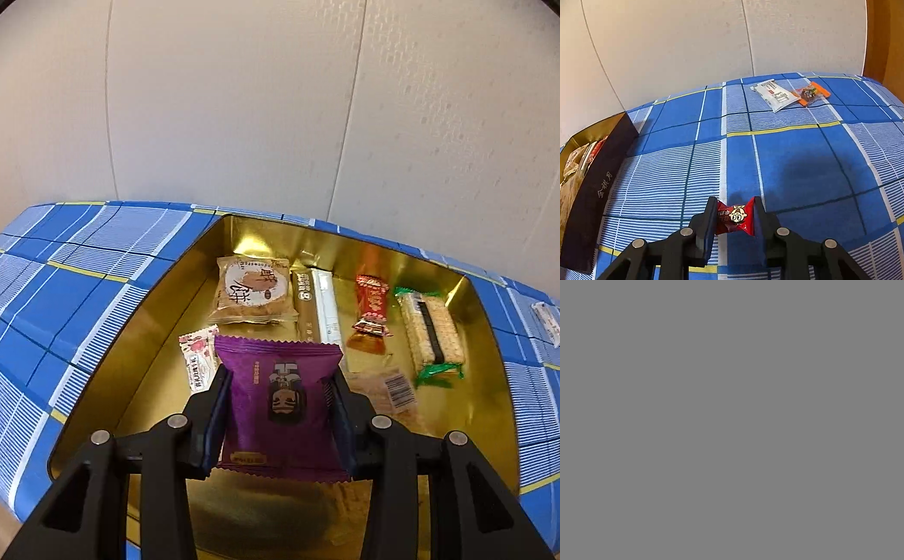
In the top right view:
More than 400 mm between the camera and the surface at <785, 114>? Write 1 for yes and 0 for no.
0
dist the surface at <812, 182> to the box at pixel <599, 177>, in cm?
about 26.5 cm
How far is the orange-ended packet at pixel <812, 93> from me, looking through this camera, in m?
about 0.230 m
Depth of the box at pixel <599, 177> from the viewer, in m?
about 0.161 m
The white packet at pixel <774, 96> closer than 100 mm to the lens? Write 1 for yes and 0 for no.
0
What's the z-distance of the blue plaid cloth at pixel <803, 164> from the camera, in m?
about 0.158 m
